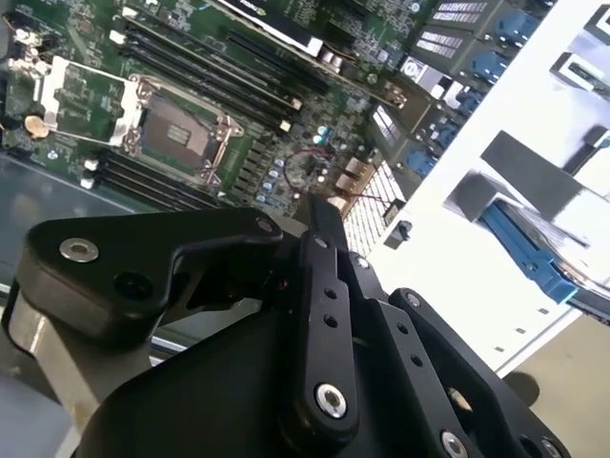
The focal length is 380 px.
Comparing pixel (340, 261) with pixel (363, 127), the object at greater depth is pixel (363, 127).
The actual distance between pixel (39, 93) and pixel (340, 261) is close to 11.5 inches.
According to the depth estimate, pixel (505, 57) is 7.2 inches from the camera.
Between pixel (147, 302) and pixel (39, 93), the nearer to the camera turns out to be pixel (147, 302).
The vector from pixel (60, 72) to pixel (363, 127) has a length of 9.6 inches.
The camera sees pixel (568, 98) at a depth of 13.1 inches.
